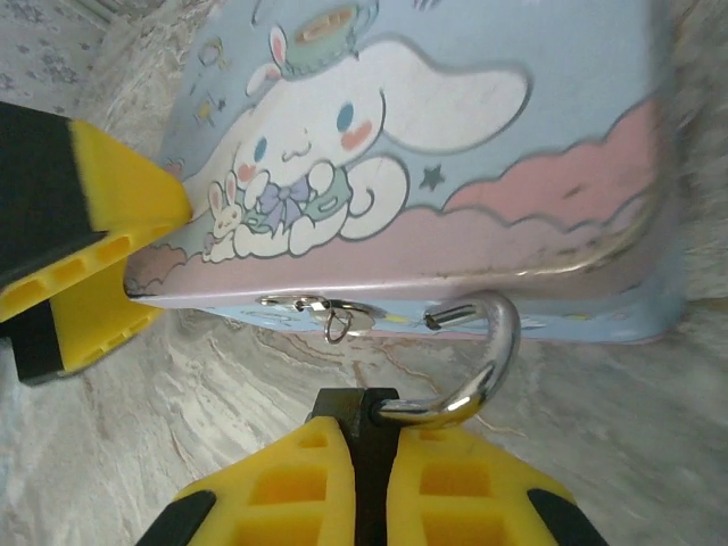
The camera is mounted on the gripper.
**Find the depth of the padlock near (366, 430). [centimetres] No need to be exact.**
Estimated at 8 centimetres.

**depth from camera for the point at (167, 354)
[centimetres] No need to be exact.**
It's about 28 centimetres away.

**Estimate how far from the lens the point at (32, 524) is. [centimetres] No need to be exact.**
Roughly 32 centimetres from the viewpoint.

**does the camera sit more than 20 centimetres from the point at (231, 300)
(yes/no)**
No

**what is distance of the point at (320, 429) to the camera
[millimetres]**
The depth is 84 millimetres.

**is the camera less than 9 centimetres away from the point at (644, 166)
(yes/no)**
Yes

